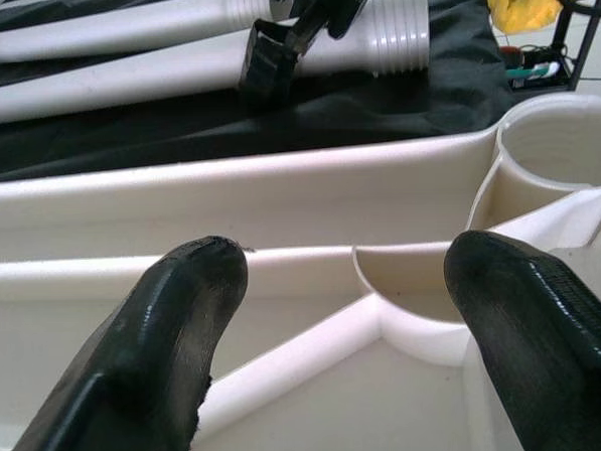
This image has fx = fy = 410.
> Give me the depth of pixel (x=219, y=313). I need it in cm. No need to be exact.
9 cm.
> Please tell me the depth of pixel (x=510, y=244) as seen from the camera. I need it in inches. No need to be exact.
3 in.
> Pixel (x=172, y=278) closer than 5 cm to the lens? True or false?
False.
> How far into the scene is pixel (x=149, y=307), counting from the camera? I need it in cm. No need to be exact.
6 cm.
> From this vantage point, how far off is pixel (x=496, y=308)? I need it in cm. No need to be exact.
8 cm.
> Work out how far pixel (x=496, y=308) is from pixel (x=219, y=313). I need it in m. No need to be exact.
0.06 m.
